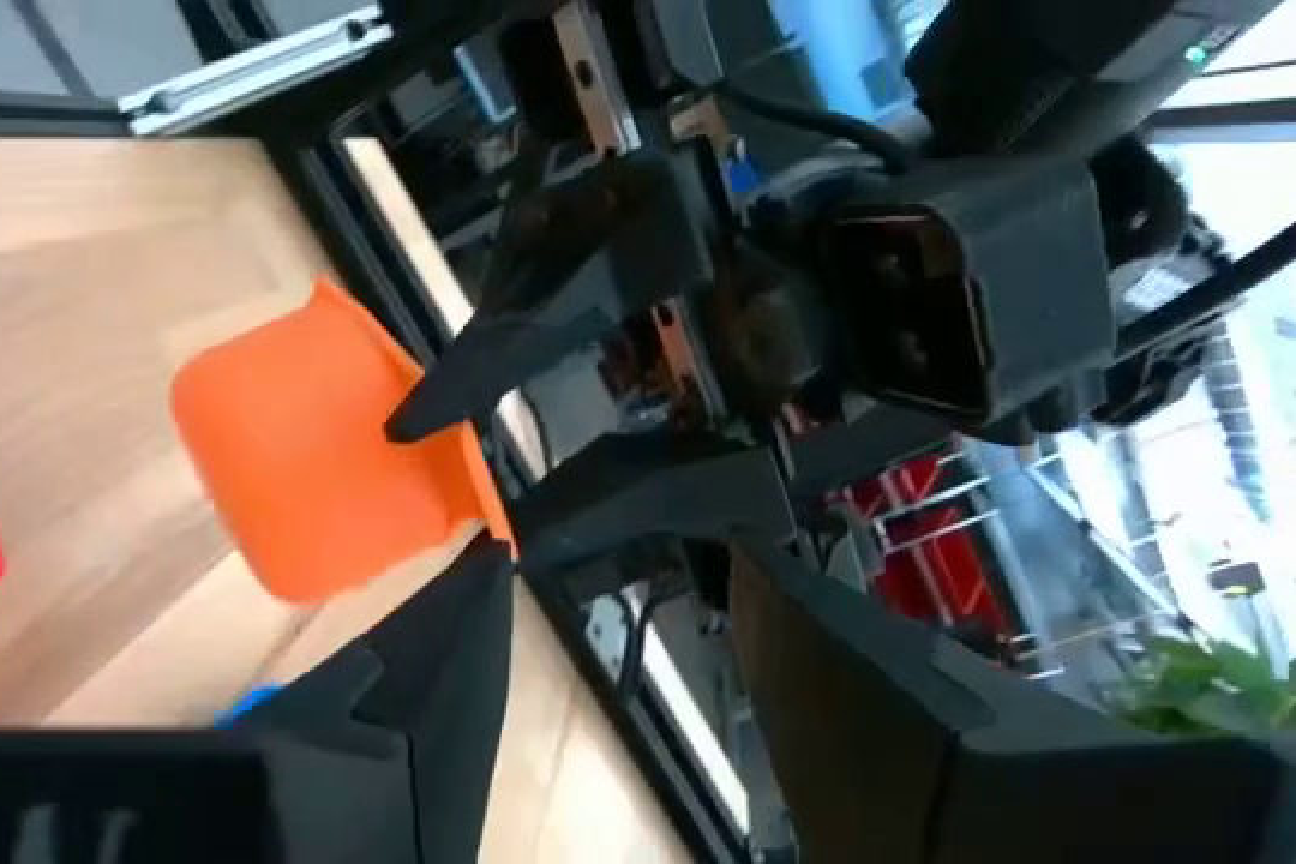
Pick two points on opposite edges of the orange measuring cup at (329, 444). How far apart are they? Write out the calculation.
Actual size ~ 5.6 cm
Opposite edges: (259, 326), (398, 562)
Apparent size = sqrt((398 - 259)**2 + (562 - 326)**2) = 274 px
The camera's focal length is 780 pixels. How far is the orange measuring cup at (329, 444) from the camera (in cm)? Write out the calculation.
Depth = focal length * actual size / apparent size = 780 * 5.6 / 274 = 15.9 cm
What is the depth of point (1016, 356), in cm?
13.6
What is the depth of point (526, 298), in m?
0.157
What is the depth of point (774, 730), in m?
0.091
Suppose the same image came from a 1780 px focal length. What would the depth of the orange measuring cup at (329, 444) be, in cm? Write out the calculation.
Depth = focal length * actual size / apparent size = 1780 * 5.6 / 274 = 36.4 cm
